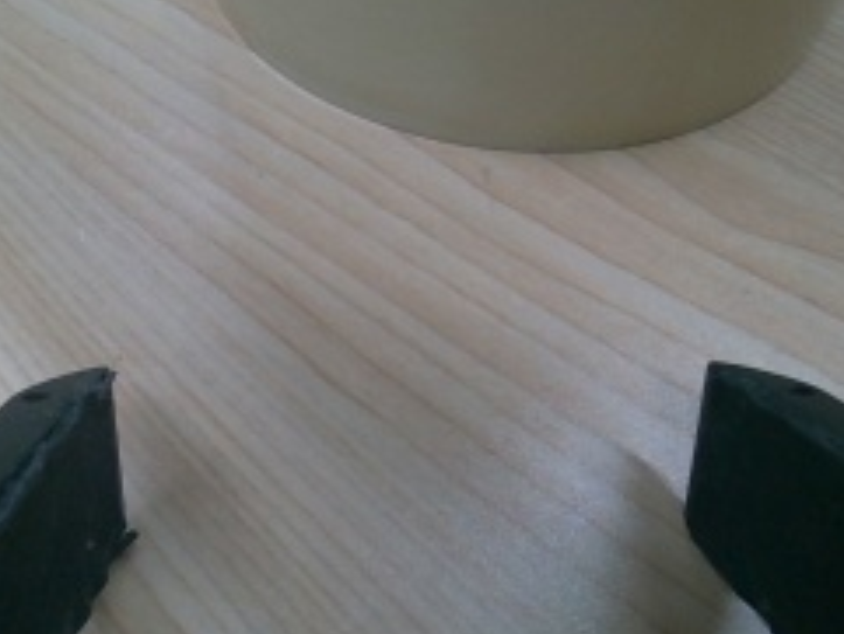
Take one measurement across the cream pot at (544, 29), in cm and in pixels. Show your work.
Physical size ≈ 10.4 cm
Edges: (246, 43), (814, 43)
Apparent size = 814 - 246 = 568 px
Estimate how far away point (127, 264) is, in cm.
12.4
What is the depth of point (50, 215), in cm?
12.9
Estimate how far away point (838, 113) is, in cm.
14.0
